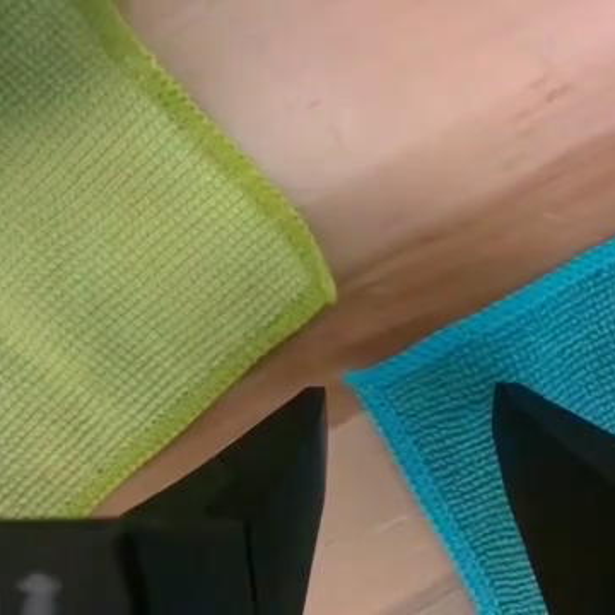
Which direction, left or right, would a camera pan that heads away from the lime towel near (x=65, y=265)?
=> right
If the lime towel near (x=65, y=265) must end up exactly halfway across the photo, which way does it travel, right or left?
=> right
